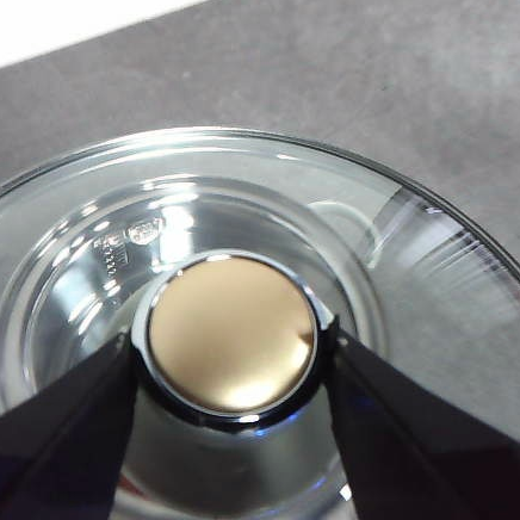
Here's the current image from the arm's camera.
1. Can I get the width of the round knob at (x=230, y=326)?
About 36 millimeters.
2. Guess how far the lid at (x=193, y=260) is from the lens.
About 128 millimeters.
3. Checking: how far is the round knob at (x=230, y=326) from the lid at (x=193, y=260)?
About 20 millimeters.
